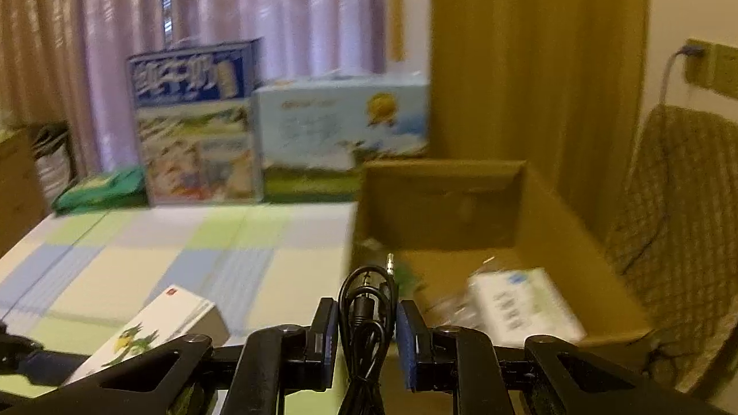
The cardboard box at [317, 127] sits twenty-six inches from the camera.
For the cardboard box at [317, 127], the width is eleven inches.
